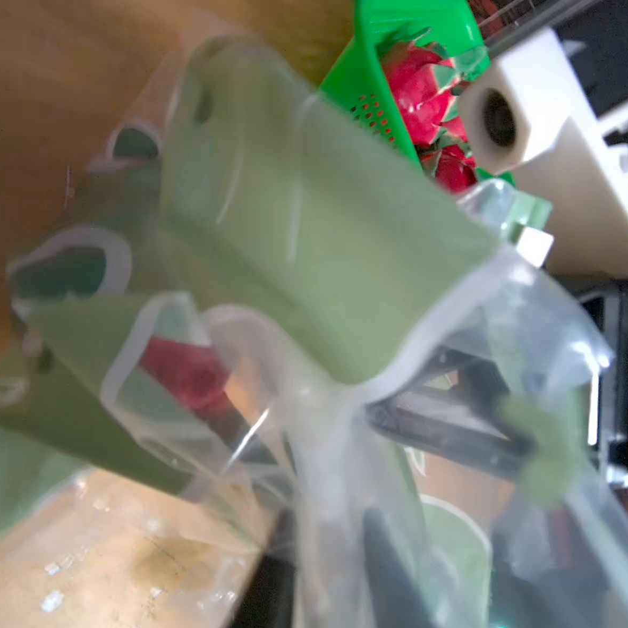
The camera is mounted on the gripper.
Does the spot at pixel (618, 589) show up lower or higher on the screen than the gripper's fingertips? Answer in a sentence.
In the shot, the spot at pixel (618, 589) appears lower than the gripper's fingertips.
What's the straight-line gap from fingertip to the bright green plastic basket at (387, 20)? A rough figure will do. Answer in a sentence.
That's about 41 centimeters.
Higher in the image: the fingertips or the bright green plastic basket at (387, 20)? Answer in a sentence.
In the image, the bright green plastic basket at (387, 20) appears higher than the fingertips.
